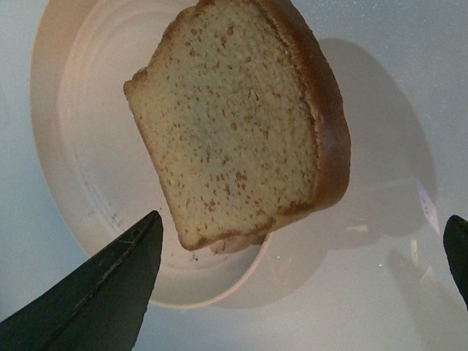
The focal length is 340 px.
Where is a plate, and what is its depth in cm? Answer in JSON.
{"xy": [77, 69], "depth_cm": 25.1}
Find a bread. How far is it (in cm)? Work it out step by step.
Position in the image: (232, 120)
Opposite edges: (197, 2), (282, 227)
Span in pixels = sqrt((282 - 197)^2 + (227 - 2)^2) = 241 px
Physical span ≈ 10.0 cm
Distance from the camera = focal length * physical span / span in pixels = 340 * 10.0 / 241 = 14.1 cm
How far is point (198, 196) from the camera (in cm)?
18.0
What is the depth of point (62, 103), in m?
0.258
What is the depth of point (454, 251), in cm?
9.7
